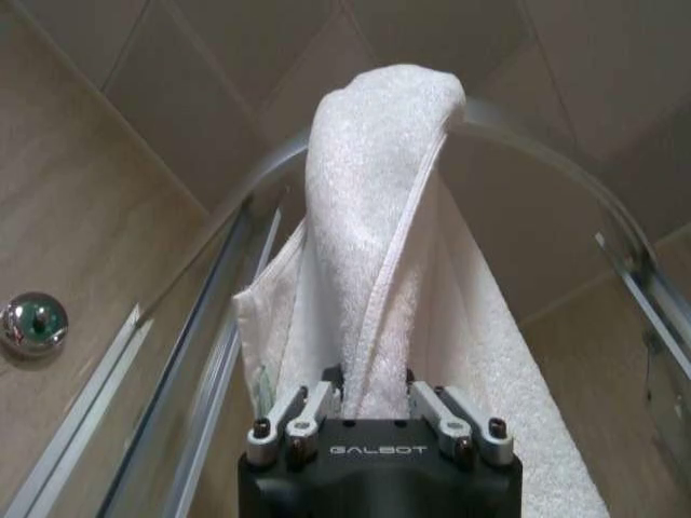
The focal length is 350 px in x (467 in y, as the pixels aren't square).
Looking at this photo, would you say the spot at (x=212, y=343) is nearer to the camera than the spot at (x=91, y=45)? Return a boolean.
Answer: true
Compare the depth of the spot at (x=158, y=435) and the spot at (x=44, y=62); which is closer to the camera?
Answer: spot at (x=158, y=435)
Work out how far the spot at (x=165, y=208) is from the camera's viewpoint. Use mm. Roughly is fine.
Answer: 907
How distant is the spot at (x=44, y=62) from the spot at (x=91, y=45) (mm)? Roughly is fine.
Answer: 103
